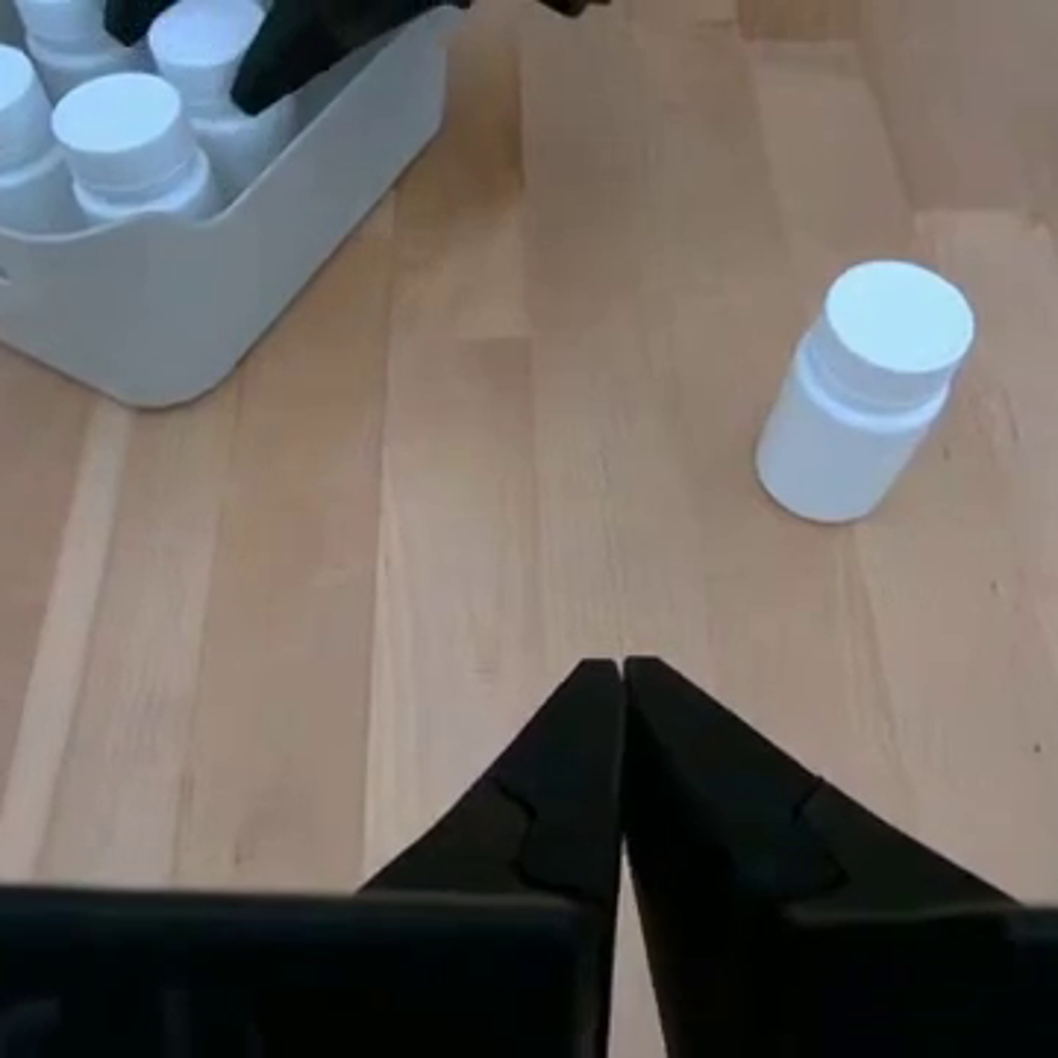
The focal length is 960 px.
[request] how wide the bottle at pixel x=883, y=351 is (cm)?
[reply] 3.7 cm.
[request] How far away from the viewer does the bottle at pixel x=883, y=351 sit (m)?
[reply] 0.224 m.
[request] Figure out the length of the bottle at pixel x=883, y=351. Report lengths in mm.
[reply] 75 mm.
